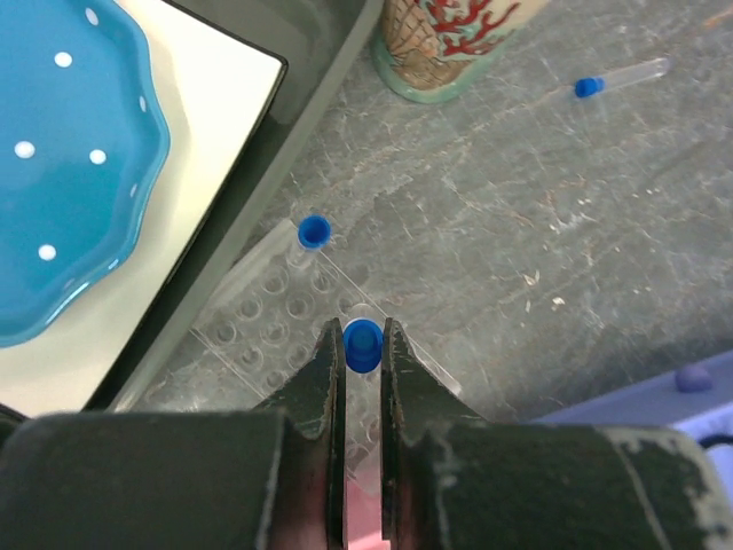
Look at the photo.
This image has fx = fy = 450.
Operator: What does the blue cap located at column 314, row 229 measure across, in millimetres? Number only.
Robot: 13
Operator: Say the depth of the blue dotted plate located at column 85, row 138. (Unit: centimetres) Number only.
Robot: 20.4
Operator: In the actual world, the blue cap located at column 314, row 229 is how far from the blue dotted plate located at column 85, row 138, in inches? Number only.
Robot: 4.6
